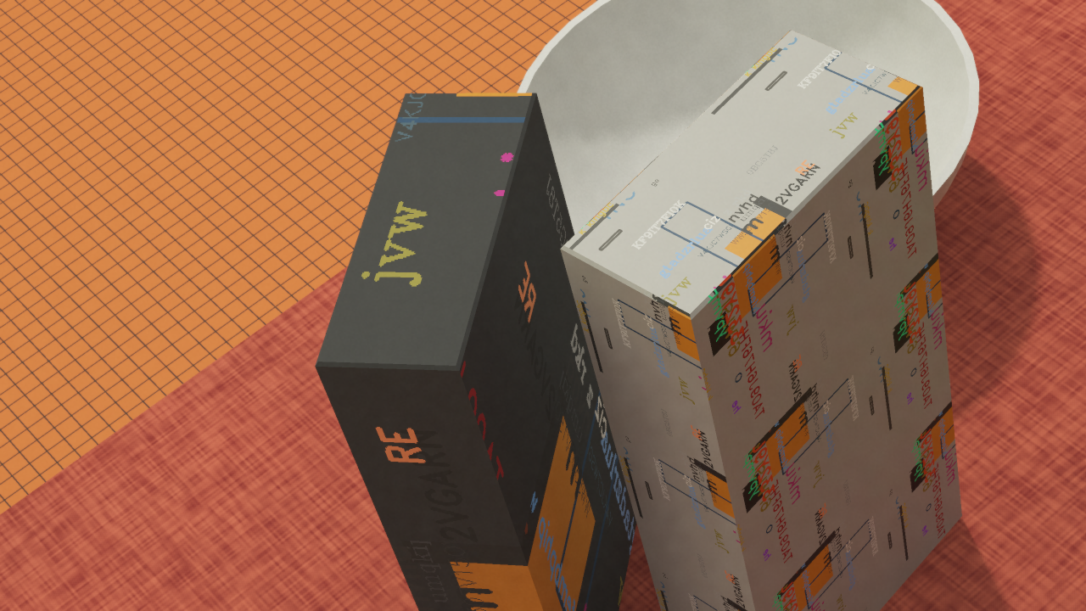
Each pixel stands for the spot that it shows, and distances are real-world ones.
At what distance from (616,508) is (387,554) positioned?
0.262ft

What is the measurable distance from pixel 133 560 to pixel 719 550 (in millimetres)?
221

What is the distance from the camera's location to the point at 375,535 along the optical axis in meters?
0.682

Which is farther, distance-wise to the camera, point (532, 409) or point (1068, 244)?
point (1068, 244)

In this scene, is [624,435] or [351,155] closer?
[624,435]

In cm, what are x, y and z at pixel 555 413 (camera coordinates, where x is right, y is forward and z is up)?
(0.3, 57.4, -2.8)

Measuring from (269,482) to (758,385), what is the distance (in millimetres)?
234

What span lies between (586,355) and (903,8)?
20.1 centimetres

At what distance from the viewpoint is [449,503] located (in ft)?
1.761

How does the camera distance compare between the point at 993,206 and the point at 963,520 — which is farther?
the point at 993,206

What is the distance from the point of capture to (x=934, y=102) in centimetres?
72.1

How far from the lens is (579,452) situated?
23.54 inches

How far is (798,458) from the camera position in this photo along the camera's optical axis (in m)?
0.551

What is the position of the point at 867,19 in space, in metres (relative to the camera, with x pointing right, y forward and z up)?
(0.109, 0.745, 0.097)

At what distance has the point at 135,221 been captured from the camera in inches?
72.10

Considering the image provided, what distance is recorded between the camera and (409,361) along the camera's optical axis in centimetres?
49.8

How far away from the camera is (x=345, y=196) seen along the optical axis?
5.913 feet
